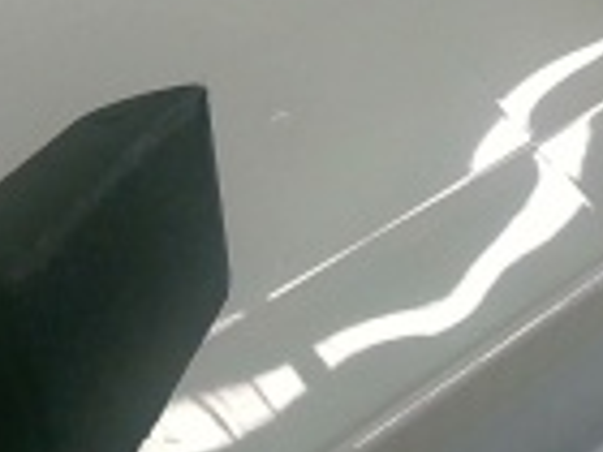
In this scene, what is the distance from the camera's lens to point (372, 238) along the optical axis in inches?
9.30

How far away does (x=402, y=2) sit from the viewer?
279 millimetres

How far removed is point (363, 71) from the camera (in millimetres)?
266

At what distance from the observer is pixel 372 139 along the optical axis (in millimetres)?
252

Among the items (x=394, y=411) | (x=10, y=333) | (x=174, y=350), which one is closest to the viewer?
(x=10, y=333)

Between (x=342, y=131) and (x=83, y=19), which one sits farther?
(x=83, y=19)

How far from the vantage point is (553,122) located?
9.86 inches

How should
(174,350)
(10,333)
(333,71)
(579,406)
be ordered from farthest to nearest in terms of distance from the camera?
1. (333,71)
2. (579,406)
3. (174,350)
4. (10,333)

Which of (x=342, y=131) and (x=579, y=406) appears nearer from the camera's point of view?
(x=579, y=406)

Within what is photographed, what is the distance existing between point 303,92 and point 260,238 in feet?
0.157

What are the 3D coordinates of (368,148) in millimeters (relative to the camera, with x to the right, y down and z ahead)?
(18, -21, 251)

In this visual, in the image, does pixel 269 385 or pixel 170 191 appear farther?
pixel 269 385

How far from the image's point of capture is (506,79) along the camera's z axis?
26.0 cm

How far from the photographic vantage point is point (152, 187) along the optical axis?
0.090 metres

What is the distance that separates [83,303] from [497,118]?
0.189 meters

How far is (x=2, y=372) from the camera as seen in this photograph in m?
0.075

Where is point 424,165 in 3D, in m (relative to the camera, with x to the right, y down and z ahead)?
(0.033, -0.016, 0.247)

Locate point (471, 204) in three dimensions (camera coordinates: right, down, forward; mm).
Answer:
(44, -6, 239)

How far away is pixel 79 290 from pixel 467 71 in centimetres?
20.0

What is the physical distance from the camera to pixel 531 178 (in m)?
0.241

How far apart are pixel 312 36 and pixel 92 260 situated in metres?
0.202

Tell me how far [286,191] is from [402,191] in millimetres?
29

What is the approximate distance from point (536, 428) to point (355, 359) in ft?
0.145
